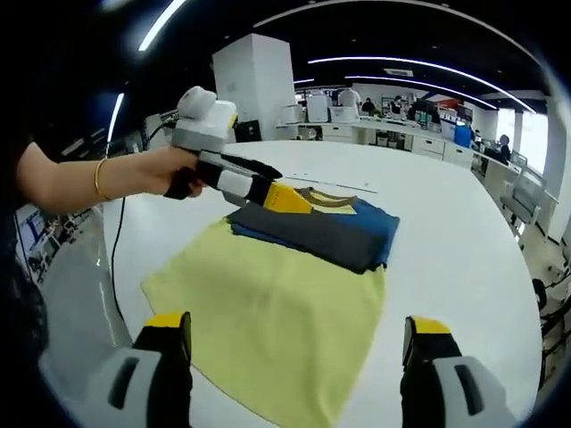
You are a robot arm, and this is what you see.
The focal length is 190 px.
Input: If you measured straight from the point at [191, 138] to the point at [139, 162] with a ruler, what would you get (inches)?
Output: 3 in
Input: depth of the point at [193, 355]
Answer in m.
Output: 0.17 m
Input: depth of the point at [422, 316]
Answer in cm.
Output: 18 cm
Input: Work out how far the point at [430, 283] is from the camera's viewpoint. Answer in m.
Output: 0.21 m
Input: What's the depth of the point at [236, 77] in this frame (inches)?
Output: 86 in
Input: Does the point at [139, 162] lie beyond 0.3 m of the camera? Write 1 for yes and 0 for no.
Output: 0
